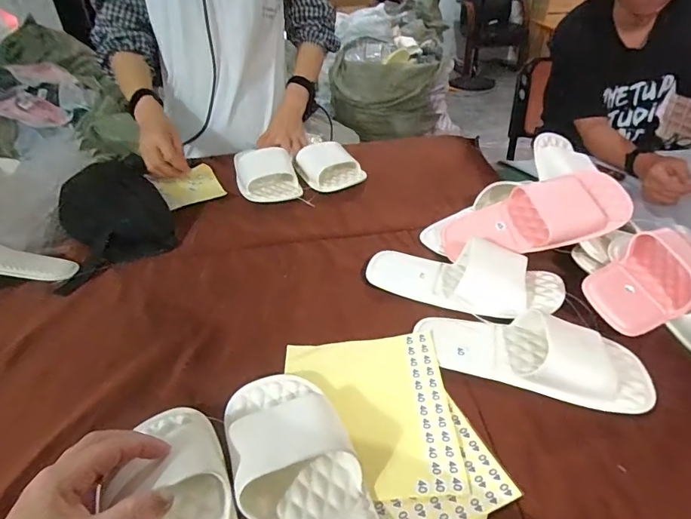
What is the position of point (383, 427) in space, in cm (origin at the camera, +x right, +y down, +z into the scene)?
(3.5, 15.4, 39.8)

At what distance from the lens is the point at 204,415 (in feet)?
1.379

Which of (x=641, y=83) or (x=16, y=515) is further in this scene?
(x=641, y=83)

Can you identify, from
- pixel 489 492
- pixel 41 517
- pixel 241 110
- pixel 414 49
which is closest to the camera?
pixel 41 517

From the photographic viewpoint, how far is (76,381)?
0.470m

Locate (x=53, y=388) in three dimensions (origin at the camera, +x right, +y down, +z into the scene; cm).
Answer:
(-31.1, 13.8, 46.3)

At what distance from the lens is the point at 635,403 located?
402 millimetres

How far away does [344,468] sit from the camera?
35.8 centimetres

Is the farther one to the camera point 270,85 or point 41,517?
point 270,85

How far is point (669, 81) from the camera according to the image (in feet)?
4.069

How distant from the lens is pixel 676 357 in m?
0.456

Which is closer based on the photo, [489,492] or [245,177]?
[489,492]

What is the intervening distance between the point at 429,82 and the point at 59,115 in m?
1.839

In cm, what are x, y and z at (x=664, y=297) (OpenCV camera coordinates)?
(38.7, 4.6, 52.5)

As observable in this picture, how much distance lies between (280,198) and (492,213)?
35.6 centimetres

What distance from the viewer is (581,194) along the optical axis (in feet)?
1.824

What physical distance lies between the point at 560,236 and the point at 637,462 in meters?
0.263

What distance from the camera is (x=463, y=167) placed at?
82.1cm

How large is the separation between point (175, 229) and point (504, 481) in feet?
1.906

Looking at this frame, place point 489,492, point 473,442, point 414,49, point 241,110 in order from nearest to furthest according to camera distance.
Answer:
point 489,492 → point 473,442 → point 241,110 → point 414,49

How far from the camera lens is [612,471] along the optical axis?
0.359 m

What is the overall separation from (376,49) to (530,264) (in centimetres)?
223.7

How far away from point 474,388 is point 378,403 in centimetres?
9.6
